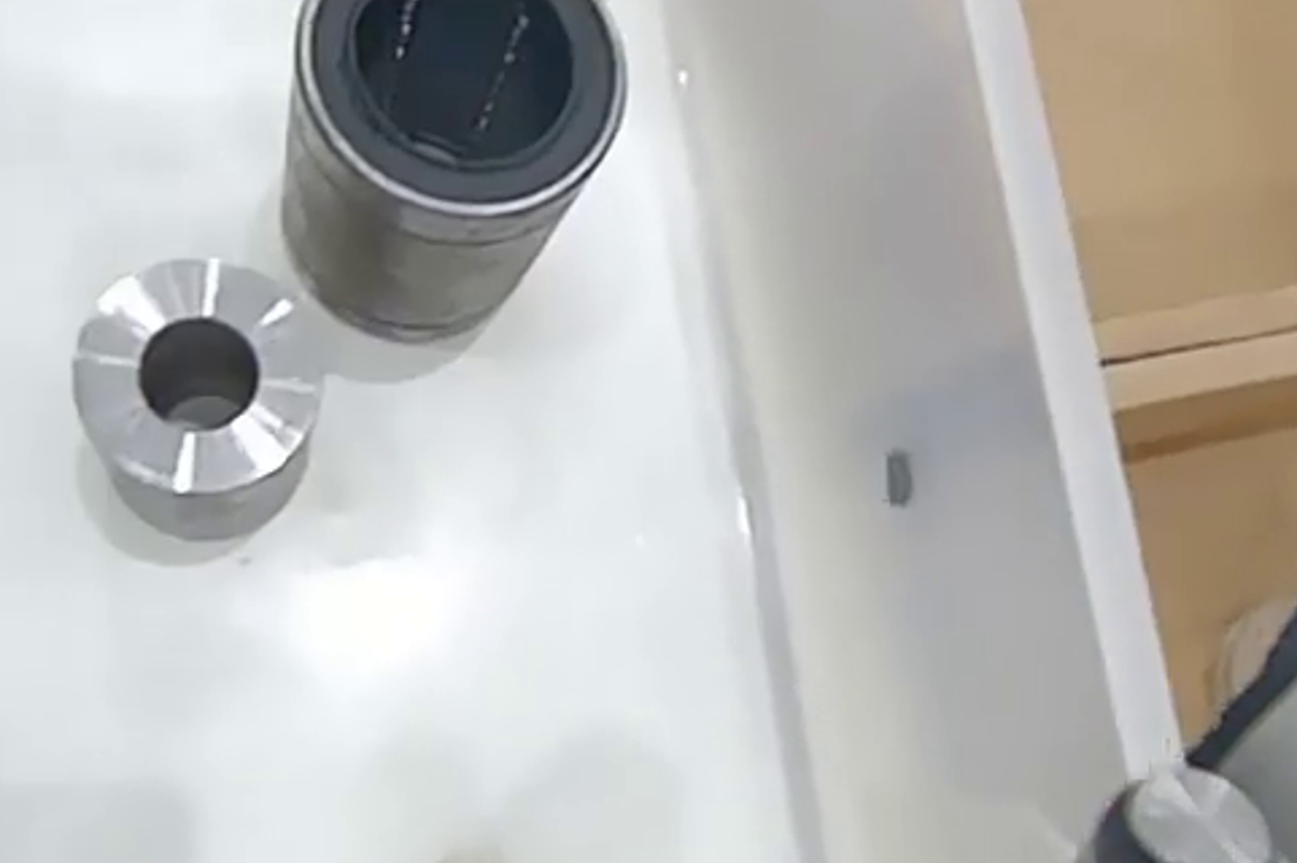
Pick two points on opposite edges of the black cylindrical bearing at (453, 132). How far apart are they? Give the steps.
True span ≈ 4.8 cm
Edges: (292, 115), (606, 148)
Apparent span = √((606 − 292)² + (148 − 115)²) = 316 px
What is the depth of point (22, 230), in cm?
24.7
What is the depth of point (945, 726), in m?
0.210
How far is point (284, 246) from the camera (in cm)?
25.8
